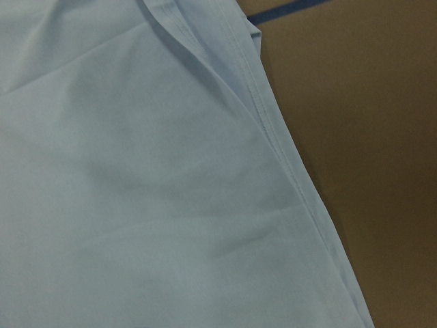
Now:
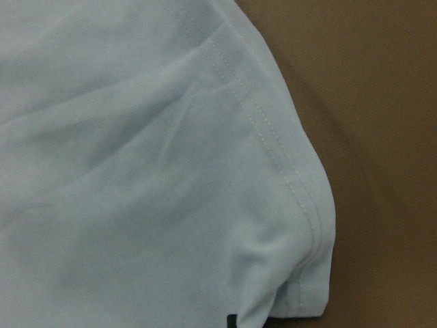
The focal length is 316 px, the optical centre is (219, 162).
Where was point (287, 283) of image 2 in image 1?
out of view
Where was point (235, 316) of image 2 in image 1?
out of view
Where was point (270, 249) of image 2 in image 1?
out of view
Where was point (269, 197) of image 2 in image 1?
out of view
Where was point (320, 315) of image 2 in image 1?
out of view
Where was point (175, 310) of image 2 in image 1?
out of view
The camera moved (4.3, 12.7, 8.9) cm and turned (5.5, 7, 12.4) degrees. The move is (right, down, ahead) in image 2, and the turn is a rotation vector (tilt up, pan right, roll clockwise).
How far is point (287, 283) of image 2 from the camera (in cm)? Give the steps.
In image 1: out of view, so can't triangulate
Depth by eye ≈ 15.8 cm
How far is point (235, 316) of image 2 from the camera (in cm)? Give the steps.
In image 1: out of view, so can't triangulate
Depth by eye ≈ 15.7 cm
